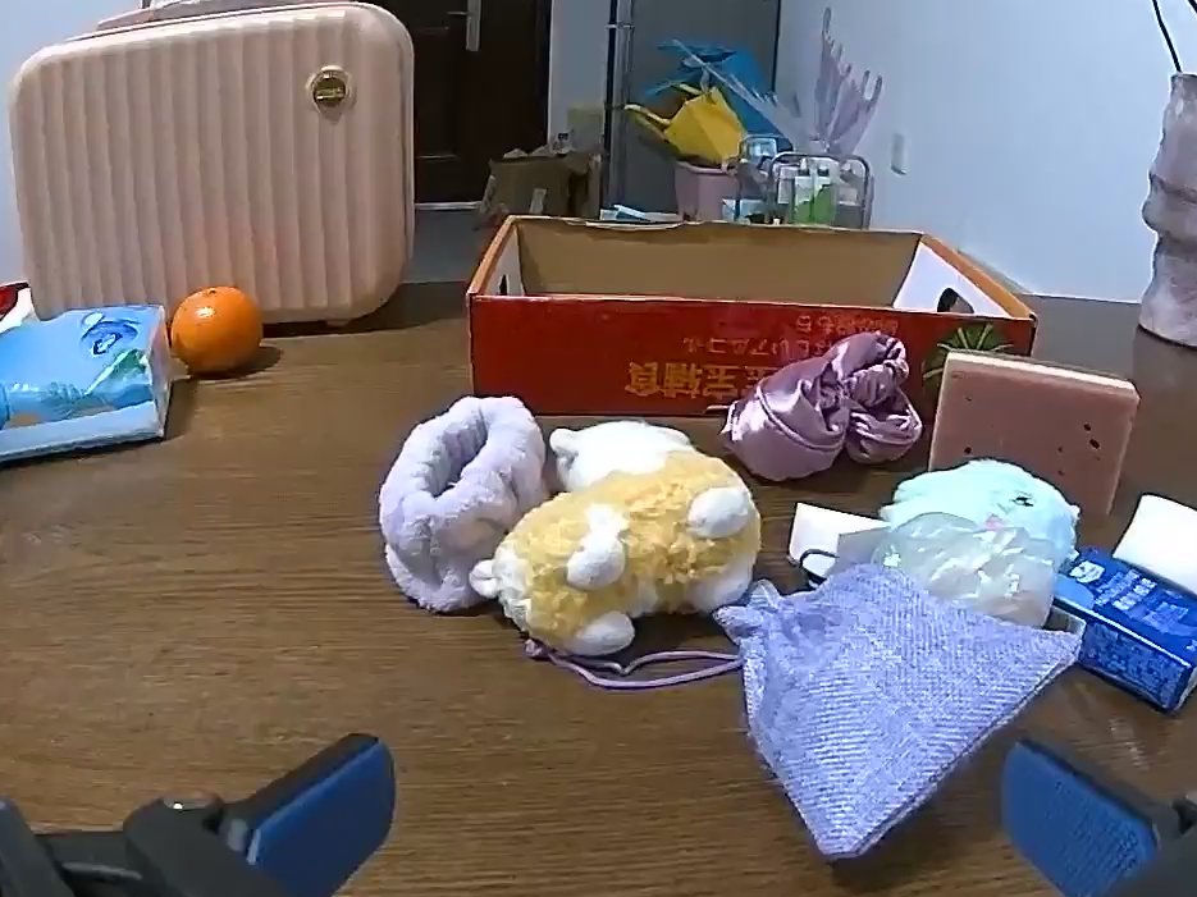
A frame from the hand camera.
In terms of distance from the viewer, the red cardboard box at (589, 319) is, compared with the lilac drawstring pouch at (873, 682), farther.
The horizontal direction the red cardboard box at (589, 319) must move in the image to reach the tissue pack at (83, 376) is left.
Moving the yellow plush over to the lilac drawstring pouch requires a horizontal shift in the frame to the right.
